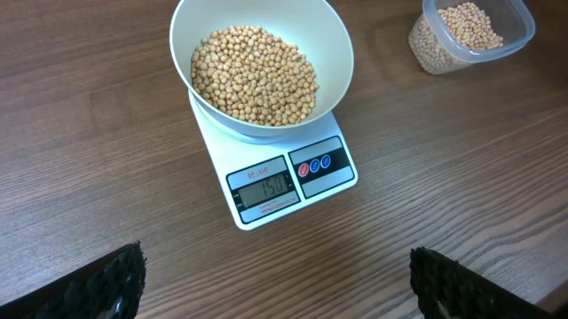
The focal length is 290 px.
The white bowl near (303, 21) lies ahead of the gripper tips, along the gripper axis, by 278 millimeters.
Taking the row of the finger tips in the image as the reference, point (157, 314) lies below it.
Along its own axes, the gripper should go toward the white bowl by 19 millimeters to the right and 70 millimeters up.
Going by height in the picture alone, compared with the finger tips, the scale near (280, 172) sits higher.
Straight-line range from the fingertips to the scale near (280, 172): 222 millimeters.
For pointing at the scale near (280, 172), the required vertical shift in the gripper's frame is down.
